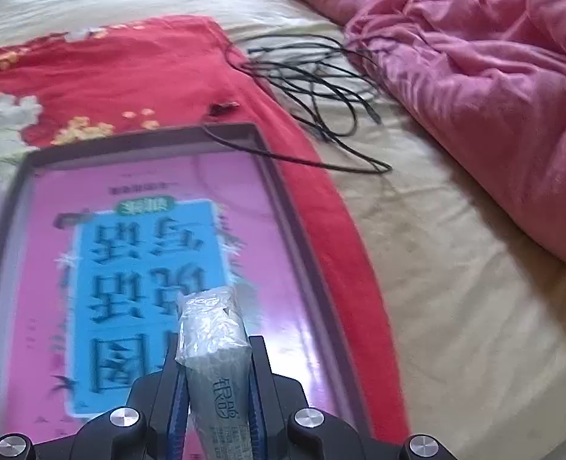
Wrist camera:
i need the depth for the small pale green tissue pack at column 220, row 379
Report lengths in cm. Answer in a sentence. From the viewpoint of this photo, the small pale green tissue pack at column 220, row 379 is 9.5 cm away.
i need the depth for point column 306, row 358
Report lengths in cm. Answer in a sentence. From the viewpoint of this photo, point column 306, row 358 is 22.8 cm away.
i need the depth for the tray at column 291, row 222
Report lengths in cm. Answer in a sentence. From the viewpoint of this photo, the tray at column 291, row 222 is 27.8 cm away.
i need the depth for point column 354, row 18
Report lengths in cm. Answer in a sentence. From the viewpoint of this photo, point column 354, row 18 is 58.5 cm away.
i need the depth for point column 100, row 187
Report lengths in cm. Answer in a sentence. From the viewpoint of this photo, point column 100, row 187 is 29.9 cm away.
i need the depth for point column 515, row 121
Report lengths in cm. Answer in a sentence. From the viewpoint of this photo, point column 515, row 121 is 30.5 cm away.
